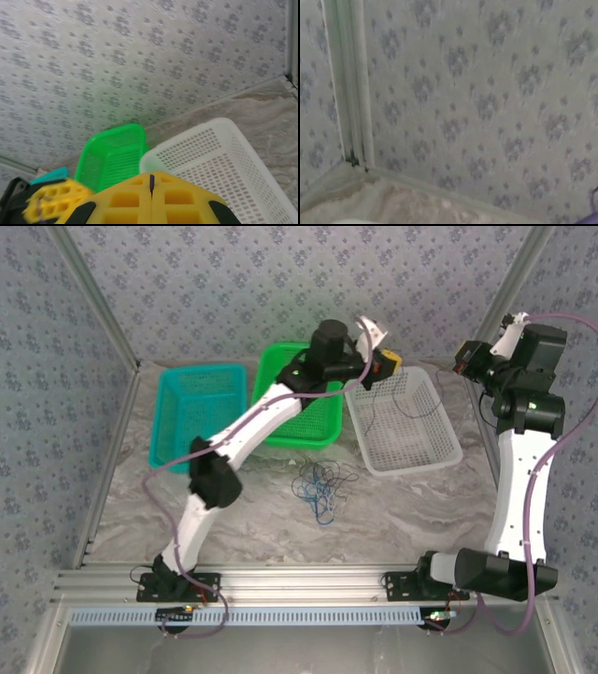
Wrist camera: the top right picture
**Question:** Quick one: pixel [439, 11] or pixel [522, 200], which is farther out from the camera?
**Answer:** Pixel [522, 200]

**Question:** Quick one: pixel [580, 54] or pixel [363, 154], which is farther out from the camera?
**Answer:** Pixel [363, 154]

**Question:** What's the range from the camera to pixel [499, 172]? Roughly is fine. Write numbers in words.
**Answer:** Sixty centimetres

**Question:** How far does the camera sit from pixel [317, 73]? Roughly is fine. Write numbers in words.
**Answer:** Fifty-seven centimetres

